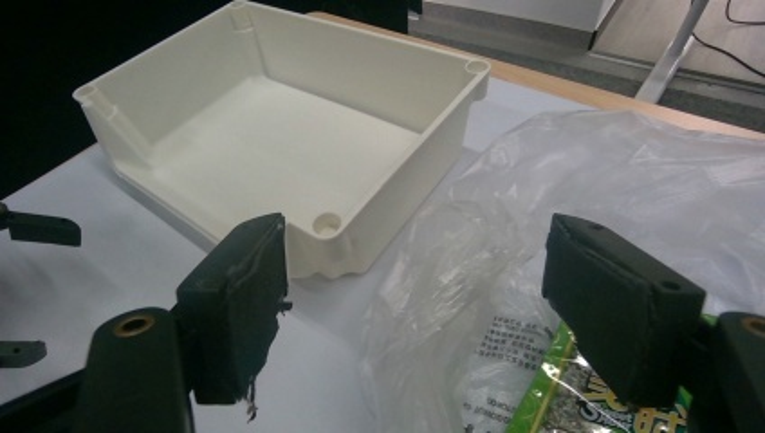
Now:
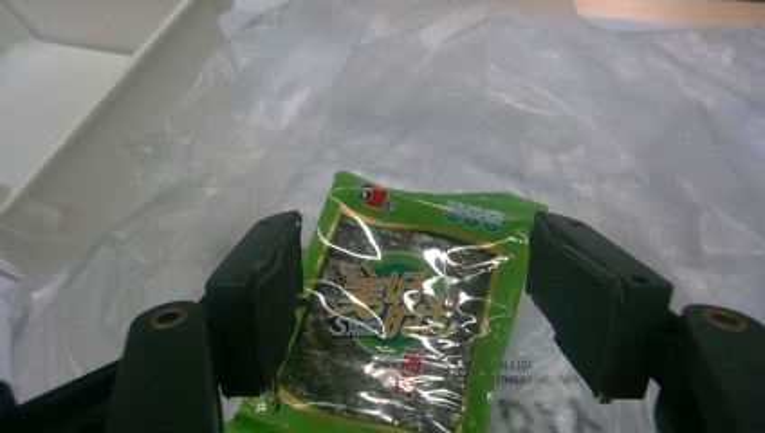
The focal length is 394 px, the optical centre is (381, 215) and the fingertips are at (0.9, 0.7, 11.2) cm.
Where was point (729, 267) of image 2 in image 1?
out of view
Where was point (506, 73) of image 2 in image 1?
out of view
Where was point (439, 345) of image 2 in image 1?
out of view
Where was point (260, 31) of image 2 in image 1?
[540, 130]
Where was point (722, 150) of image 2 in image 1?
out of view
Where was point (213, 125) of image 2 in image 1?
[478, 196]
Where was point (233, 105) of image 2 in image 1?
[500, 185]
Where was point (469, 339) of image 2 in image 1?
out of view
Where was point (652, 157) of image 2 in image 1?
out of view
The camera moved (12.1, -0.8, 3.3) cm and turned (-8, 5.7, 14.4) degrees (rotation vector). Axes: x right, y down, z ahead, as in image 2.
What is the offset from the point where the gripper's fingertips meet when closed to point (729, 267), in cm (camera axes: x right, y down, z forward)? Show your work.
Same point in image 1: out of view, so can't triangulate
Depth ≈ 15.3 cm
Right of the camera ≈ 13.7 cm
Down from the camera ≈ 2.0 cm
From the fingertips = (right, down, depth) - fingertips = (13.7, 2.0, 15.3) - (0.9, 0.7, 11.2) = (12.8, 1.3, 4.1) cm
Between the fingers? no
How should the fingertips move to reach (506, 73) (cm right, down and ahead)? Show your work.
Same point in image 1: out of view, so can't triangulate
Depth ≈ 19.5 cm
Right of the camera = (x - centre x) * depth / focal length = (506 - 381) * 19.5 / 394 = 6.2 cm
Down from the camera = (y - centre y) * depth / focal length = (73 - 215) * 19.5 / 394 = -7.0 cm
From the fingertips = (right, down, depth) - fingertips = (6.2, -7.0, 19.5) - (0.9, 0.7, 11.2) = (5.3, -7.7, 8.3) cm
Between the fingers? no
